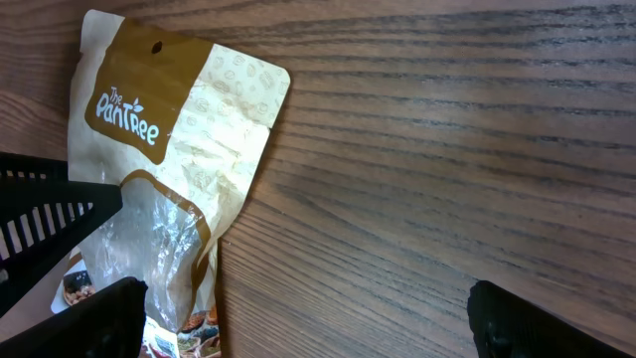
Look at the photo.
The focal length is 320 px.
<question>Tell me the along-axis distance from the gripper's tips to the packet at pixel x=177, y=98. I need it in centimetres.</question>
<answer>Around 8.5 centimetres</answer>
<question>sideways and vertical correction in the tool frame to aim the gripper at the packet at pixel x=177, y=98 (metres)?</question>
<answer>Left: 0.067 metres; up: 0.041 metres</answer>
